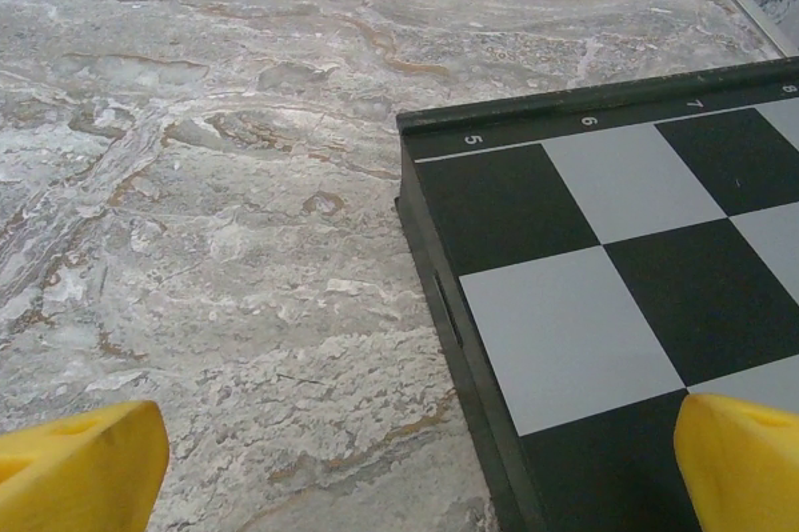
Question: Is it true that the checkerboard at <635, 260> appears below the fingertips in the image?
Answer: No.

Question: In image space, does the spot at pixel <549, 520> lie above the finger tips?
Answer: No.

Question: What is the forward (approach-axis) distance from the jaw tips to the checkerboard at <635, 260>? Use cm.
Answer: I'd say 4.8 cm.

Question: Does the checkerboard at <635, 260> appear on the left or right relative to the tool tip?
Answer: I'd say right.

